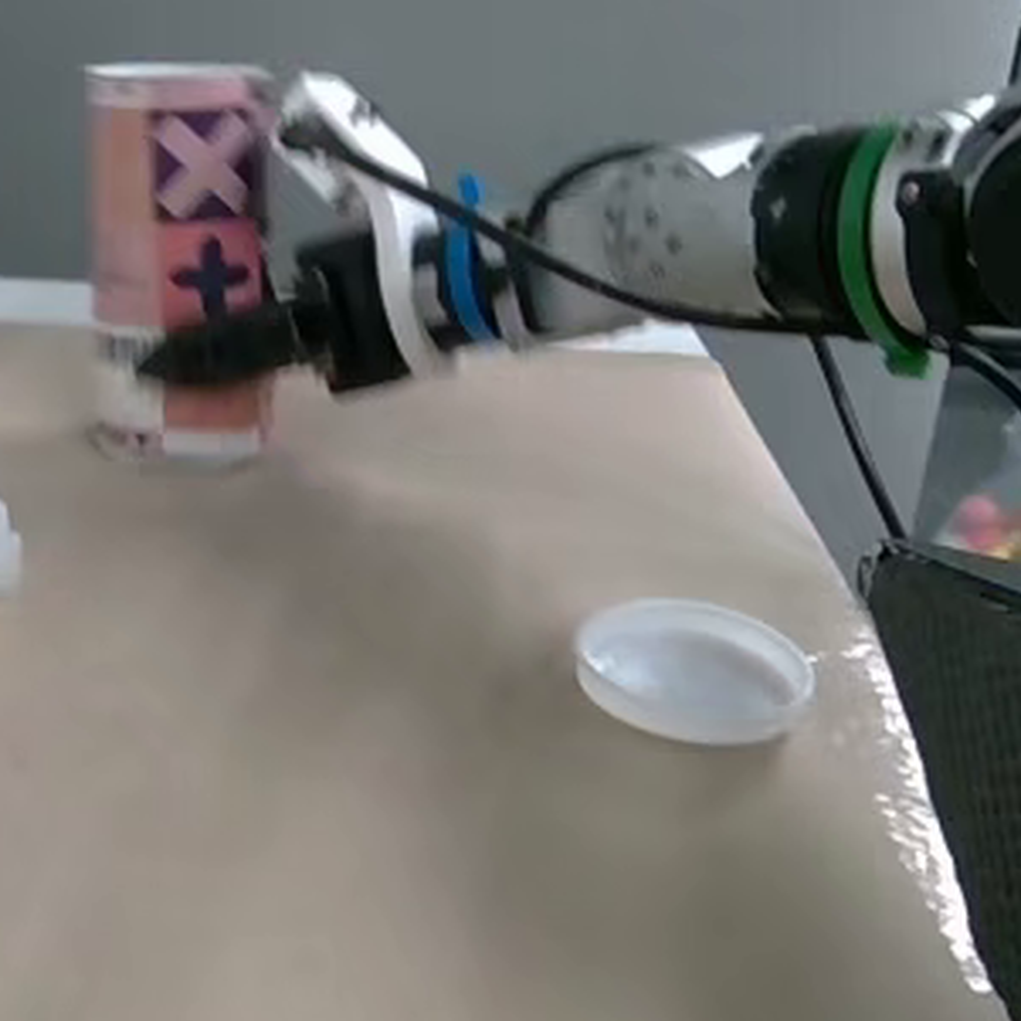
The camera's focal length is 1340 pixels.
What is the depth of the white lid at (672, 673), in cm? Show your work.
True size ≈ 6.9 cm
Edges: (578, 673), (812, 673)
Size in pixels = 812 − 578 = 234 px
Distance = focal length × true size / size in pixels = 1340 × 6.9 / 234 = 39.5 cm
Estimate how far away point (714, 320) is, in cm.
42.2
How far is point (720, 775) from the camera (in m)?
0.340
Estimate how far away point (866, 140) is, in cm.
38.1
